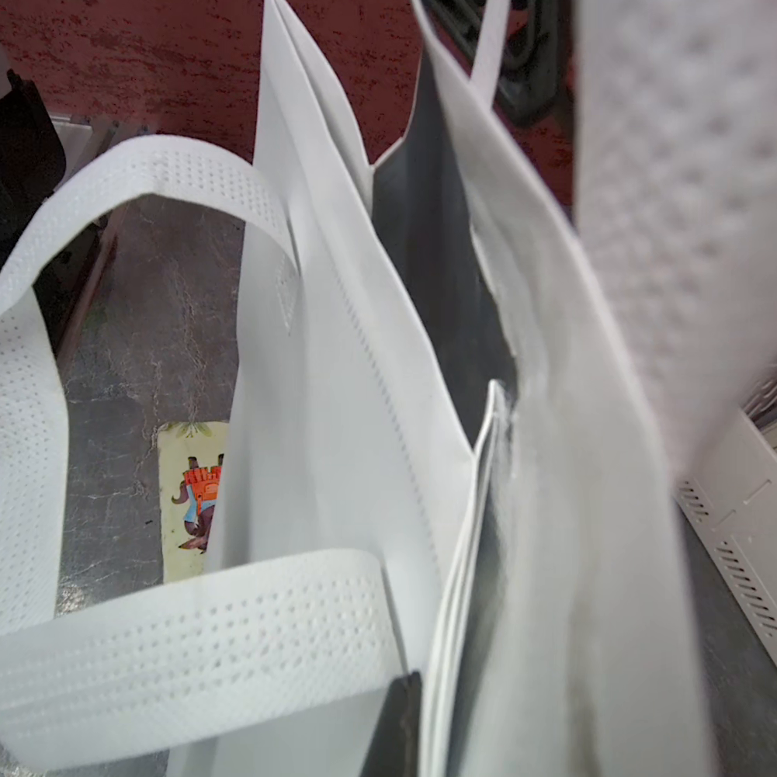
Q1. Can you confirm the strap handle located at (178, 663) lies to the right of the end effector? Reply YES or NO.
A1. NO.

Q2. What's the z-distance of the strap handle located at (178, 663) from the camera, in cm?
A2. 8.7

